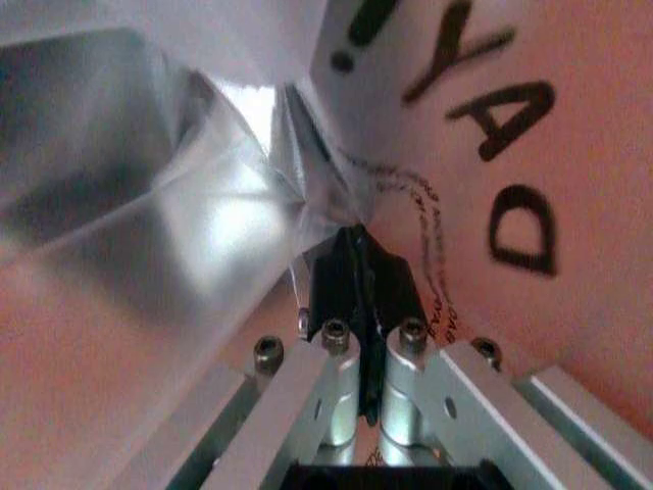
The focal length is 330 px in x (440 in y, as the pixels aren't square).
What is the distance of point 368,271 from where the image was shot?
0.376 ft
